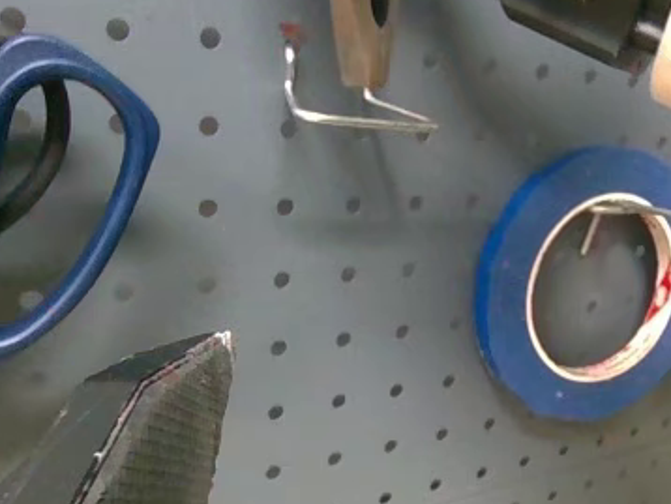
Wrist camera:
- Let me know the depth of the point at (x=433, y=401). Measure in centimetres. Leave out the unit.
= 30.1
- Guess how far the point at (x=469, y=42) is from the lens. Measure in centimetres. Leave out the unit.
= 25.7
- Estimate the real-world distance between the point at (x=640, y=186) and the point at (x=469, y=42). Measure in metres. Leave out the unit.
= 0.100
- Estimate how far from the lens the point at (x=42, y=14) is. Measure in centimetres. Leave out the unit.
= 20.3
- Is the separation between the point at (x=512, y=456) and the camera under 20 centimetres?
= no
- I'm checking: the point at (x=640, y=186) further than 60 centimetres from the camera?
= no
